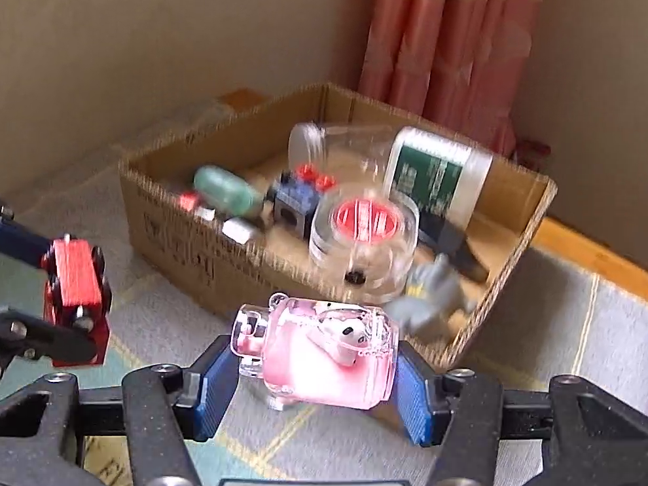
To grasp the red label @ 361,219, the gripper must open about 4.9 cm.
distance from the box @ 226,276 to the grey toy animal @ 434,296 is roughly 13.0 cm
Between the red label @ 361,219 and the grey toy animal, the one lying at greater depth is the red label.
